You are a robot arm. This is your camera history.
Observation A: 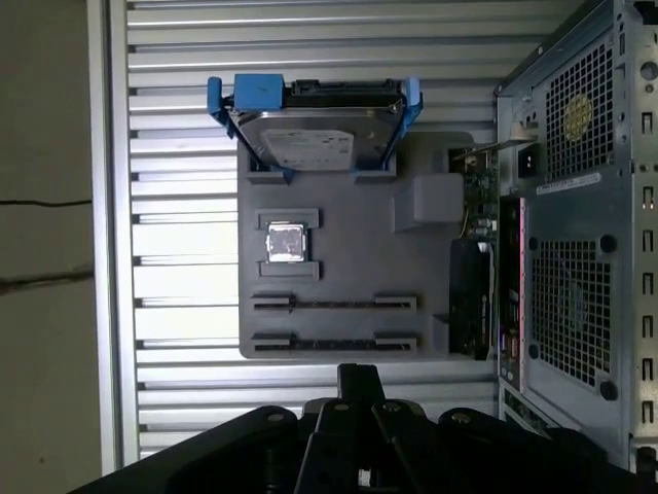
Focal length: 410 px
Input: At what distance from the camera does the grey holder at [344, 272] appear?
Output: 37 cm
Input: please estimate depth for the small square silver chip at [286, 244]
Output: 36 cm
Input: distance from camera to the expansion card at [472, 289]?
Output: 31 cm
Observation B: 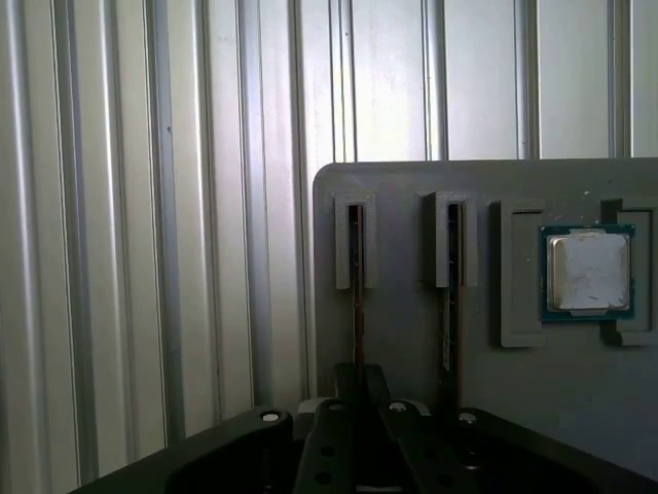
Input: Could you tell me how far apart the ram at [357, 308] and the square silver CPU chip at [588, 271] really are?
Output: 9 cm
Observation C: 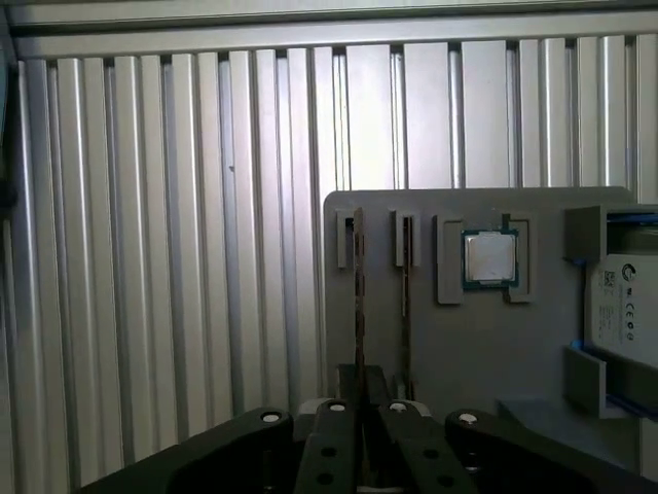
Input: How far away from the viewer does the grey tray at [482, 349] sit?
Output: 27 cm
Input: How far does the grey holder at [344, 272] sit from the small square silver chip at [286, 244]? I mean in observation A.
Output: 6 cm
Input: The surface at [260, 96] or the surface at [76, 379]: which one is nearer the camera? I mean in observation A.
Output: the surface at [260, 96]
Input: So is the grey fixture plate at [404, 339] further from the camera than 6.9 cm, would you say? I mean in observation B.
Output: yes
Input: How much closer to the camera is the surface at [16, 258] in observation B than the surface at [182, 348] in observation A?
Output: 20 cm
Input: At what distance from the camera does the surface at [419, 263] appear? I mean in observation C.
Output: 26 cm
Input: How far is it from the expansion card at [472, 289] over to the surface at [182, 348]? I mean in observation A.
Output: 26 cm
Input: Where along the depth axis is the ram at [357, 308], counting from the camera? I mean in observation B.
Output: 16 cm
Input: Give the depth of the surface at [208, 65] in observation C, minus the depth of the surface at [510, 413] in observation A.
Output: -7 cm
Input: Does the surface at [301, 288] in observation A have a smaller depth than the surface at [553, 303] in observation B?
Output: no
